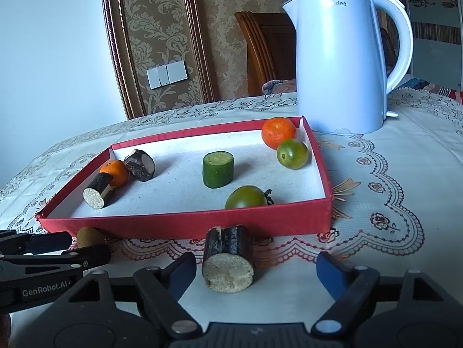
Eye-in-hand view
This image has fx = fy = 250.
Prompt: If the green tomato at (292, 153) had been mistakenly moved to exactly where the green chunk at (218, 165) is, which way would it need to go back in the image, right or left?
Response: Right.

Prompt: If a sideways scanning beam hits the green chunk after the green tomato at (292, 153), is it travelling toward the left or right?
Response: Left.

